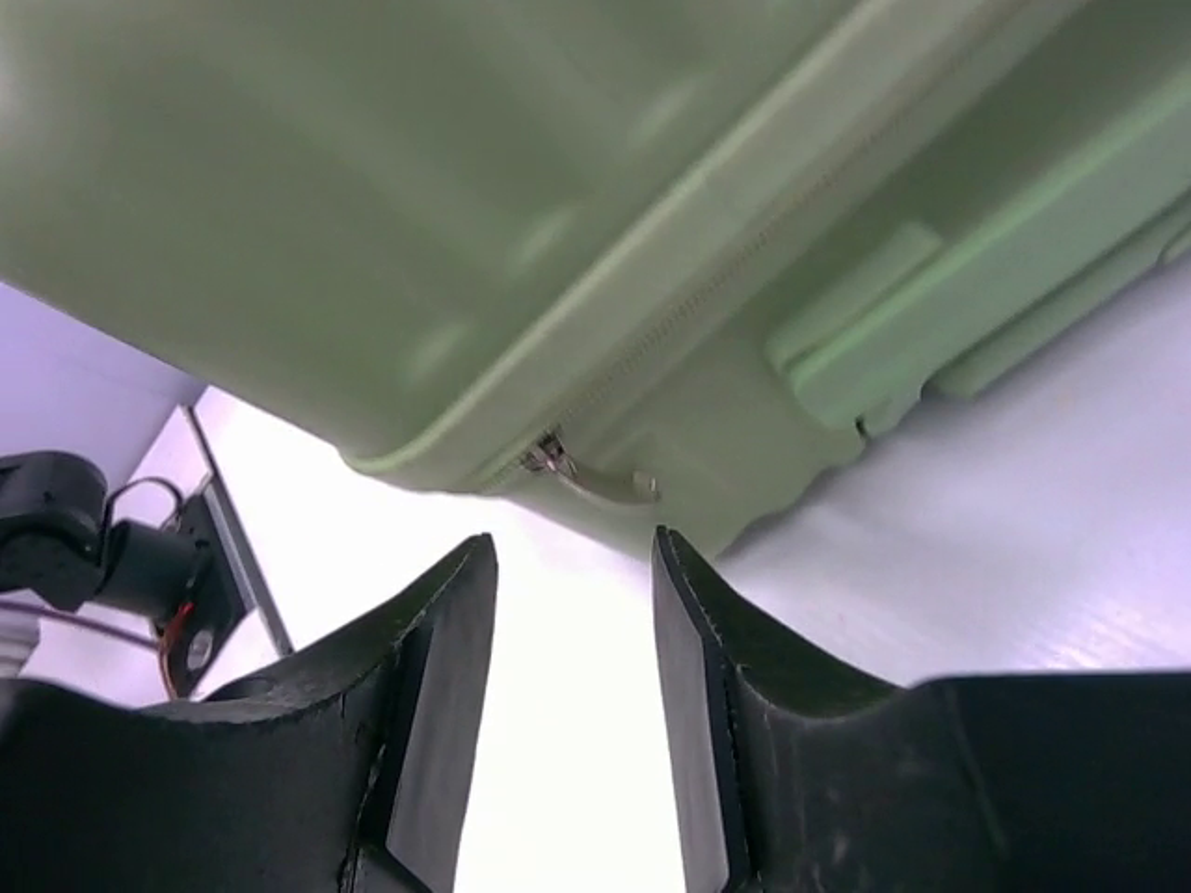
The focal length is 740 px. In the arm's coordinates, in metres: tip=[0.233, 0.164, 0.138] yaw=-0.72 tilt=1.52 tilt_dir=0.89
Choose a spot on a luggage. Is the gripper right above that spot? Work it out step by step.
Luggage: pixel (615, 265)
Spot straight below the gripper: (817, 694)
Offset right in the picture ≈ 0.034 m (measured parallel to the ground, though from here the point appears left of the landing spot)
Offset up in the picture ≈ 0.032 m
Picture right, in the arm's axes = (cos(yaw), sin(yaw)) = (cos(-0.72), sin(-0.72)) = (0.752, -0.659)
Picture up, in the arm's axes = (-sin(yaw), cos(yaw)) = (0.659, 0.752)
Move = offset right × picture right + offset up × picture up = 0.034 × (0.752, -0.659) + 0.032 × (0.659, 0.752) = (0.047, 0.002) m
New position = tip + move = (0.233, 0.164) + (0.047, 0.002) = (0.280, 0.166) m
Length of the move = √(0.047² + 0.002²) = 0.047 m
Lined up (within 0.02 m)? 0.047 ≥ 0.02, so no
